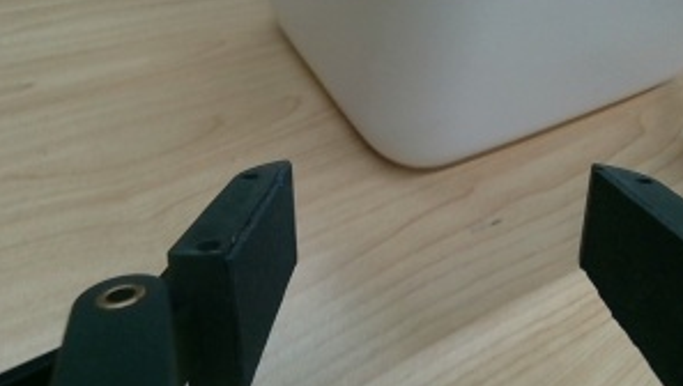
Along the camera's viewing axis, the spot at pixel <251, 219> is 81 mm out.
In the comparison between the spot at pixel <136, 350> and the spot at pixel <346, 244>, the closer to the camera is the spot at pixel <136, 350>.
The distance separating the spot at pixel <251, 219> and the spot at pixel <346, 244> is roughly 138 mm.
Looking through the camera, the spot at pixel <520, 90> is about 216 mm away.
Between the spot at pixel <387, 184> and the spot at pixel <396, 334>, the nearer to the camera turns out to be the spot at pixel <396, 334>.
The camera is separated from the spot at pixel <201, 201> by 225 mm.
